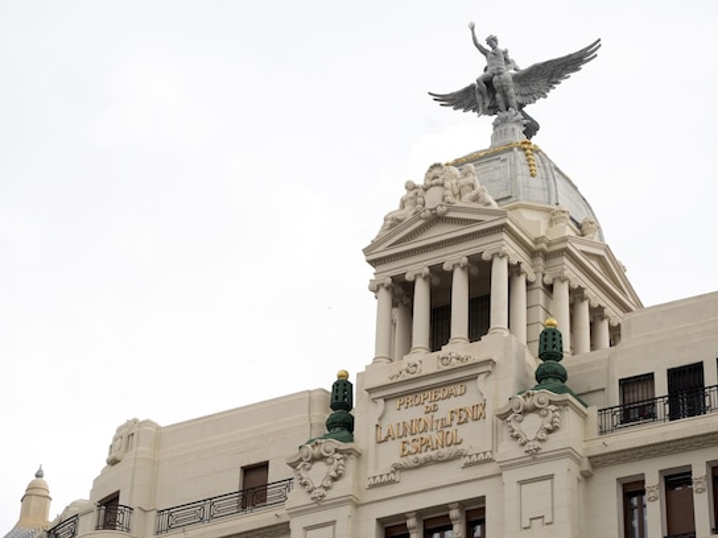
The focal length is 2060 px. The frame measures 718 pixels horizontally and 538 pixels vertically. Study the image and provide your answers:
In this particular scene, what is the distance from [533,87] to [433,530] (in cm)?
1859

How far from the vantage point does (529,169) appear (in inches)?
2619

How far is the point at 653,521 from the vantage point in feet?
179

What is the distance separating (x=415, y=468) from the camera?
5813 centimetres

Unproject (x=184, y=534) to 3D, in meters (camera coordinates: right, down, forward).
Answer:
(-5.26, 8.00, 61.98)

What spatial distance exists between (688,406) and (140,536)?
17.7 meters

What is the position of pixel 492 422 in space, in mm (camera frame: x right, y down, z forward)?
(3726, 4277, 57331)

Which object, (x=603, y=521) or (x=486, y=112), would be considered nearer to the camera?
(x=603, y=521)

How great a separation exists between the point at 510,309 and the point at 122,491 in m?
13.4

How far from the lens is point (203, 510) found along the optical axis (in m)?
62.6

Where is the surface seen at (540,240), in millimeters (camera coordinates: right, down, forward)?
(5562, -870, 63182)

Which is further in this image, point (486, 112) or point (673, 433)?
point (486, 112)

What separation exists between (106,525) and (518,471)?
1451cm

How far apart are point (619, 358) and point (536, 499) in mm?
5365

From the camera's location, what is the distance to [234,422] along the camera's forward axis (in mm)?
64172

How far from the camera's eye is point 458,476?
5717cm

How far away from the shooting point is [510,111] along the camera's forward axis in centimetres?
6983

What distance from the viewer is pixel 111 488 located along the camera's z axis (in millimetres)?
64656

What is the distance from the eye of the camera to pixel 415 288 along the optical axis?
62.4 metres

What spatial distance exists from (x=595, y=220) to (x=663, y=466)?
48.2 feet
